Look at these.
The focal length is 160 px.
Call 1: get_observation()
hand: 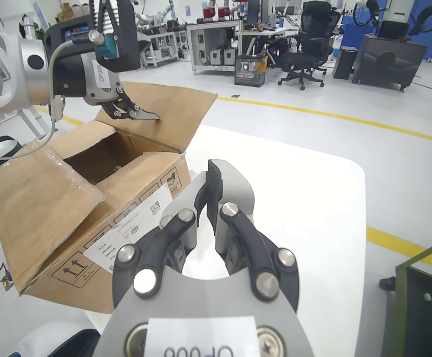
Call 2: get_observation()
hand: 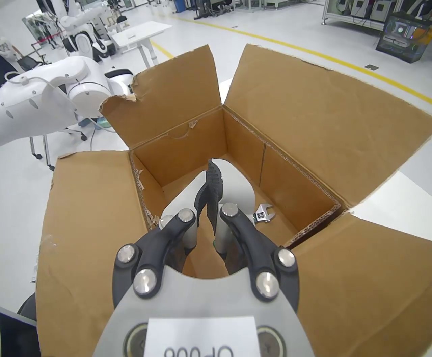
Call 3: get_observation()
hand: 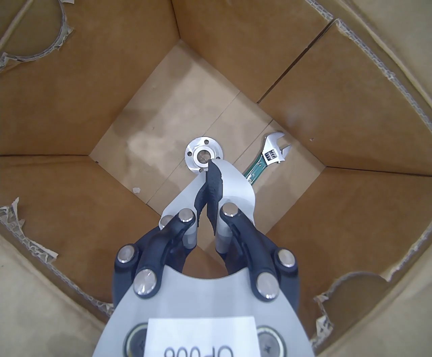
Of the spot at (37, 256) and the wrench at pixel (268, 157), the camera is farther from the wrench at pixel (268, 157).
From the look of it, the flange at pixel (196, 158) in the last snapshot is 236 mm from the camera.
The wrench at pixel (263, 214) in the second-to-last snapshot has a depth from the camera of 351 mm.
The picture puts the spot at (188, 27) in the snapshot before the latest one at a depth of 3796 mm.
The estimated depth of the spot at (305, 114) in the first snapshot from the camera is 1885 mm.
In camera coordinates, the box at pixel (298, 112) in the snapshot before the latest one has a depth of 220 mm.
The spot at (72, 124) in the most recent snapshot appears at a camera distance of 180 mm.
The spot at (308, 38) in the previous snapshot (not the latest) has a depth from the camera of 2264 mm.
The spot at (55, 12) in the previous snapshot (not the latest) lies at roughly 1124 mm from the camera.
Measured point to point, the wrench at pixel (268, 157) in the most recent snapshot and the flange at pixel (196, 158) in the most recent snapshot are 104 mm apart.
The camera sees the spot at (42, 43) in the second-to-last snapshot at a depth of 3904 mm.
